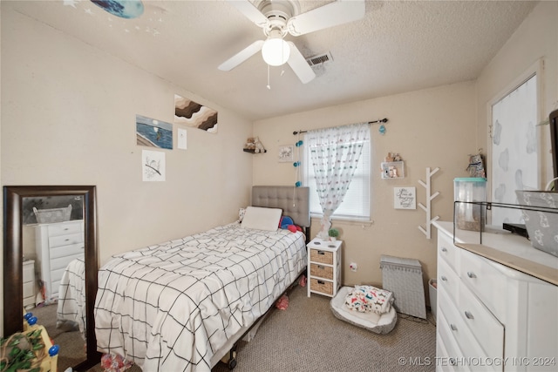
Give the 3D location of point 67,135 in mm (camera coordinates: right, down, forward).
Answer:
(-1612, -386, 1476)

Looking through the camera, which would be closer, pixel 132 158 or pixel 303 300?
pixel 132 158

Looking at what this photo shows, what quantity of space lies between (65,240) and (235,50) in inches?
79.0

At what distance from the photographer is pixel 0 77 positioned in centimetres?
121

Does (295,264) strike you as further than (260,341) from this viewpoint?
Yes

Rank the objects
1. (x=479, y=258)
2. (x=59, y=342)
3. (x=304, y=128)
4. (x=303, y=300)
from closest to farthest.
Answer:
(x=479, y=258)
(x=59, y=342)
(x=303, y=300)
(x=304, y=128)

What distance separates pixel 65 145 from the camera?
1.47 metres

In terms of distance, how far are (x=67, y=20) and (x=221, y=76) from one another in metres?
1.10

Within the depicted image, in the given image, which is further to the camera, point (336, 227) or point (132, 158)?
point (336, 227)

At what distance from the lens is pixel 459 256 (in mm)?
996

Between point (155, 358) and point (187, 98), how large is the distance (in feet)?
7.93

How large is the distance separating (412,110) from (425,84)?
288 mm

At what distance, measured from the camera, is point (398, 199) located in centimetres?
243

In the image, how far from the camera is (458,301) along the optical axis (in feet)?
3.31

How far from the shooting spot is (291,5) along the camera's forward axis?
1175mm

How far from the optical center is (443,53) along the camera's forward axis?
1663 millimetres

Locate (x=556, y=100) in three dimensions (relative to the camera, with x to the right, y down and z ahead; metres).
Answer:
(1.55, -0.48, 1.08)

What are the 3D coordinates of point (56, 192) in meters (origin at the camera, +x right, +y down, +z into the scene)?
(-1.62, 0.04, 1.40)

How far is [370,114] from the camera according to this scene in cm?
258

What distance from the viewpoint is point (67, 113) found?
147cm

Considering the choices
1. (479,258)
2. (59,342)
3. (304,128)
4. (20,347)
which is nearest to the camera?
(479,258)

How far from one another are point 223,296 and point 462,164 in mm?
2763

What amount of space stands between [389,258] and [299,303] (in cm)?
124
